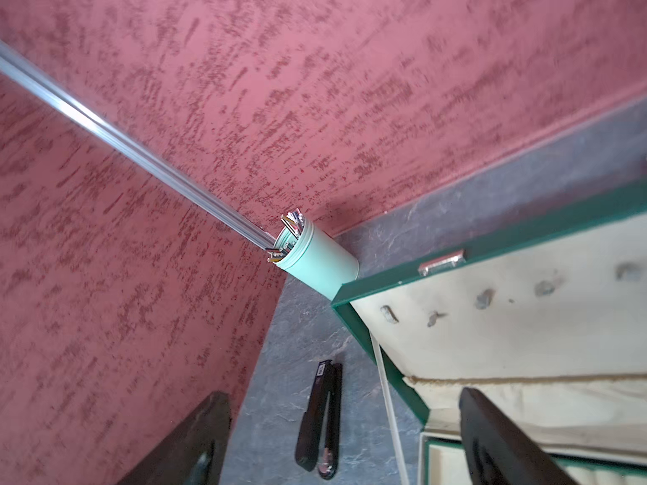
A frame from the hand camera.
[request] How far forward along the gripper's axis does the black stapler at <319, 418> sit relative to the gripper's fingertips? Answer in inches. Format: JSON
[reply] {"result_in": 8.2}
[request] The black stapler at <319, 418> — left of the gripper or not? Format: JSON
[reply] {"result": true}
